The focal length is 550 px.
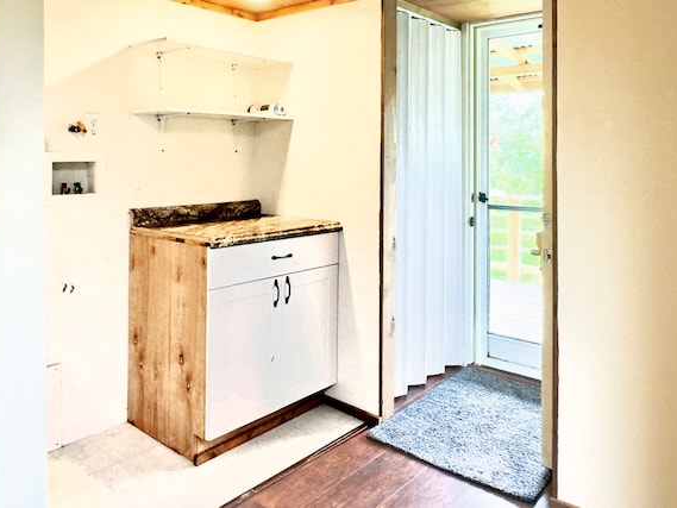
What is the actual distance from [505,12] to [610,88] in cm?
159

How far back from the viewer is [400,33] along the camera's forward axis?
2903mm

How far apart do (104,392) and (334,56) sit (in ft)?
6.58

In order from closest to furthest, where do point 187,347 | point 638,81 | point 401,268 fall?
1. point 638,81
2. point 187,347
3. point 401,268

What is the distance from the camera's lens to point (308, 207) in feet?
9.78

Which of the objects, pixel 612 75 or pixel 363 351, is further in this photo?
pixel 363 351

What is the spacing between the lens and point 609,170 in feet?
6.00

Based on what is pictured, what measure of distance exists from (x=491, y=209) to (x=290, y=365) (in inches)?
65.4

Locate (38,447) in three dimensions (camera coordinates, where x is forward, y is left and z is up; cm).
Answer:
(155, 84, -54)

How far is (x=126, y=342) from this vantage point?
108 inches

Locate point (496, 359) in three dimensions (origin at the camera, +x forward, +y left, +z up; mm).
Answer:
(3521, -1019, -682)

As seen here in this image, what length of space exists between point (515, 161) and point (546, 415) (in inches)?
65.6

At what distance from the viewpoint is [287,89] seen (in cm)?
303

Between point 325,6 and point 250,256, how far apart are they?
137 cm

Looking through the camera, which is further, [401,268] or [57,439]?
[401,268]

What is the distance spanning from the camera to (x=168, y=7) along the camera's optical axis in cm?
274

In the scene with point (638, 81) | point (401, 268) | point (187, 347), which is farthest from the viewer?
point (401, 268)

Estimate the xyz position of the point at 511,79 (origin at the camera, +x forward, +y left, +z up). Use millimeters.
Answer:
(3321, -1048, 1062)

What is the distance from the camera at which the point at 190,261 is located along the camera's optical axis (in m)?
2.35

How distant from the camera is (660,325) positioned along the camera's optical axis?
5.69 feet

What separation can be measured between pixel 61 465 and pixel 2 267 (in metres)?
1.29

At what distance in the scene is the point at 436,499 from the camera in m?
2.13

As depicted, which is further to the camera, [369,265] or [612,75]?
[369,265]
